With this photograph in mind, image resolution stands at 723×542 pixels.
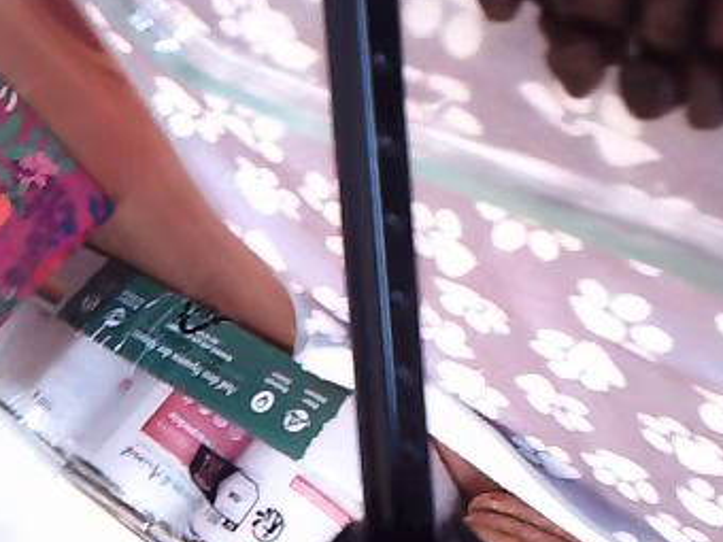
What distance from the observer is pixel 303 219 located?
14.43 inches

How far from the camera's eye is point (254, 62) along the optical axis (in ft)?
0.977

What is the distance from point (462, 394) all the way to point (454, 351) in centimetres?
3.5

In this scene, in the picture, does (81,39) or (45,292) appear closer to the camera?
(81,39)

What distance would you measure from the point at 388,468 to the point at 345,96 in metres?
0.044

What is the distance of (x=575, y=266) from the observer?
269 millimetres

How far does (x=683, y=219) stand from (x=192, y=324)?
40.7 centimetres

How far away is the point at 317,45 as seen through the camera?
0.872ft

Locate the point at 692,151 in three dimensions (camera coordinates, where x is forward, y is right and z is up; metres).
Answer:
(0.203, 0.069, 0.025)

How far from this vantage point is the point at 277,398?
0.528 meters

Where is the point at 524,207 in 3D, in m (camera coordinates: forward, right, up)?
(0.262, 0.044, 0.017)

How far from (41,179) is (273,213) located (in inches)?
7.52

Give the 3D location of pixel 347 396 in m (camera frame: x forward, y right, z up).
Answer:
(0.512, -0.007, -0.067)

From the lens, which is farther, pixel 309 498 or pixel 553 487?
pixel 309 498

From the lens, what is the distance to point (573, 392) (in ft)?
1.104

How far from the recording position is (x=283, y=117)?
31.3cm

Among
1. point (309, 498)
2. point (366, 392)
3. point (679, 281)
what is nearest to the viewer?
point (366, 392)

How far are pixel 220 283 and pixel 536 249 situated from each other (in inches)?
11.42

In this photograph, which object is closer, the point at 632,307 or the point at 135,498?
the point at 632,307

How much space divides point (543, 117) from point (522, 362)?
0.455 feet

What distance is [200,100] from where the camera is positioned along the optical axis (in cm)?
34.4

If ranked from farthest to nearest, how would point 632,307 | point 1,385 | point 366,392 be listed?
point 1,385
point 632,307
point 366,392

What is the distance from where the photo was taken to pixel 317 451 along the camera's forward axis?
49.8cm
